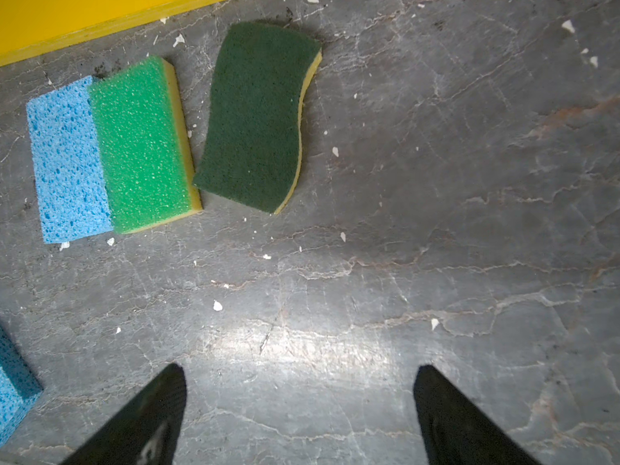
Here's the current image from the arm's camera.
Suppose a toy car drives from the light blue sponge near (65, 151) straight to the photo's right side. Does it have to cross the middle of the photo? Answer in JSON. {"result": "yes"}
If a robot asked for the item further right, in the camera's view, chose wrongly, which did it take, the bright green sponge near (136, 103) or the wavy dark green sponge near (267, 59)? Answer in JSON. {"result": "the bright green sponge"}
Hauling the wavy dark green sponge near (267, 59) over to the bright green sponge near (136, 103), which side of the wavy dark green sponge near (267, 59) is the trailing side, right or left? Answer in JSON. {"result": "right"}
